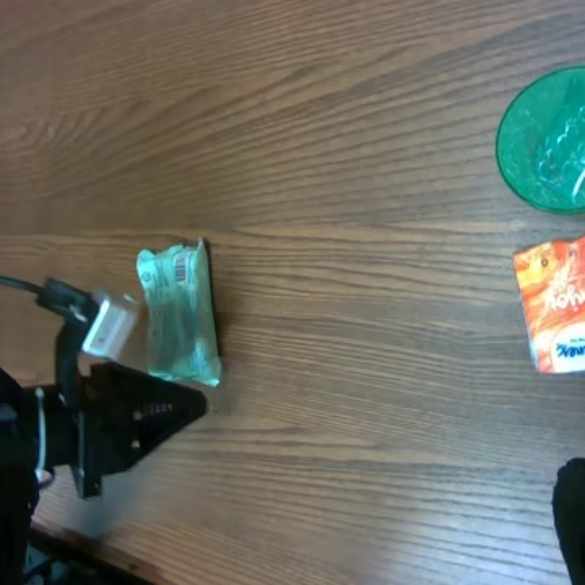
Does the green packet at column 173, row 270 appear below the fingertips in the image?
no
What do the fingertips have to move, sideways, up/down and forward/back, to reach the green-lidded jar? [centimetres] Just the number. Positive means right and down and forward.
12.2, -4.1, 17.4
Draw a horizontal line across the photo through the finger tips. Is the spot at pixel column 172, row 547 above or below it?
below
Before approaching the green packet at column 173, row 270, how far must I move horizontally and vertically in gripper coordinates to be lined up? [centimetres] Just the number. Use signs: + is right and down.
-11.9, 10.7
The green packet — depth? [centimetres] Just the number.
46.8
